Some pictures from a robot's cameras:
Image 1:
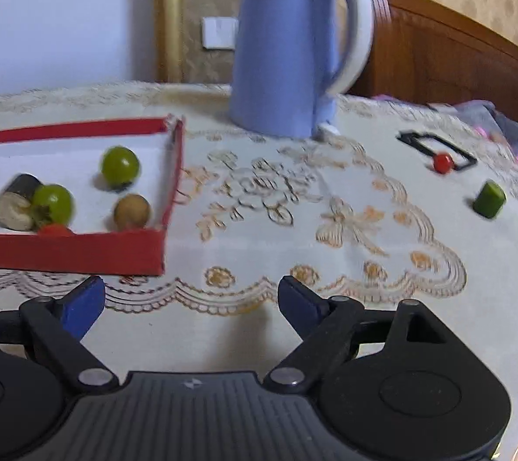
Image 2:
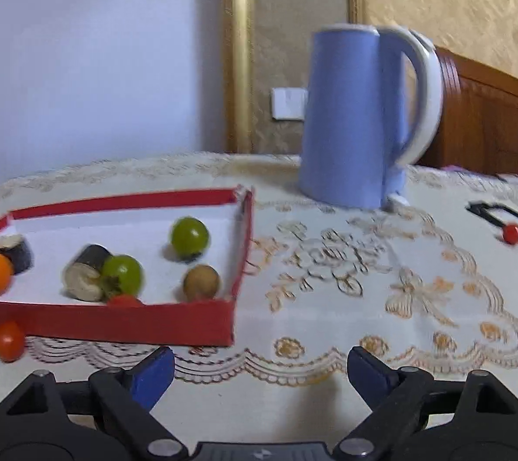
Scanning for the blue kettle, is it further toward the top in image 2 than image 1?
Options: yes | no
no
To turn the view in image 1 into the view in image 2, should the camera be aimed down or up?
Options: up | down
up
